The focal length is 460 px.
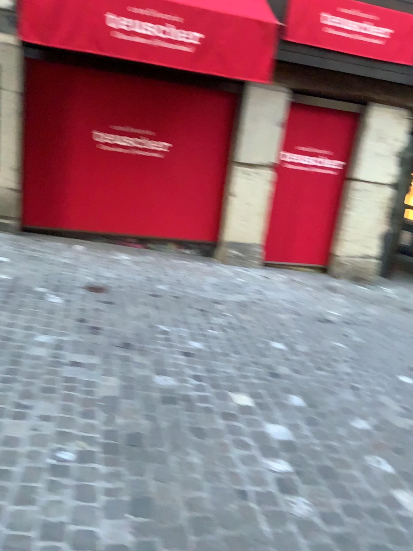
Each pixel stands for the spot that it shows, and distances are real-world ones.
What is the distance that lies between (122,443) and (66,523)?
0.51m

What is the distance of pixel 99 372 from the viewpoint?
2.63m

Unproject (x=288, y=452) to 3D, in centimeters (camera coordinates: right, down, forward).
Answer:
(40, 88, 221)

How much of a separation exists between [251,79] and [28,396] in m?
3.63

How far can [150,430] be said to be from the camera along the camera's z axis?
7.13 feet

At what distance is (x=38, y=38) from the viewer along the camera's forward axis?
13.3ft

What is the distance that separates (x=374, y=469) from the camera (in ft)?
7.25

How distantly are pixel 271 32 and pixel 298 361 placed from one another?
125 inches

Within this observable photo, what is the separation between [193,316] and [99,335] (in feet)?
3.20

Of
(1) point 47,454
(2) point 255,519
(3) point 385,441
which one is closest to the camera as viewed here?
(2) point 255,519

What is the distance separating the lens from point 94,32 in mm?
4094

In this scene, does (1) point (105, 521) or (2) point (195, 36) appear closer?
(1) point (105, 521)

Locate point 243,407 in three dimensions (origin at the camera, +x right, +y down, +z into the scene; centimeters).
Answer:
(21, 77, 256)

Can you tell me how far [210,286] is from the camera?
4.82 meters

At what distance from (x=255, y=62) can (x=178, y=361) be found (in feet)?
10.2

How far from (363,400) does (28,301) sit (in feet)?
8.20

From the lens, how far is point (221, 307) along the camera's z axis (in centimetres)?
422

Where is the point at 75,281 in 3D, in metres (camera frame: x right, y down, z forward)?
(-1.17, 0.11, 4.11)

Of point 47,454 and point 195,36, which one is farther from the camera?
point 195,36

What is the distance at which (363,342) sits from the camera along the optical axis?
4.04 metres

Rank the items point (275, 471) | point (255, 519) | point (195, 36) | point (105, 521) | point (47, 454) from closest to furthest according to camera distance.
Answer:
point (105, 521) → point (255, 519) → point (47, 454) → point (275, 471) → point (195, 36)

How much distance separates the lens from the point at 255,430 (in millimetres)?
2348

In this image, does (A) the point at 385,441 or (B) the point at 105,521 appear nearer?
(B) the point at 105,521
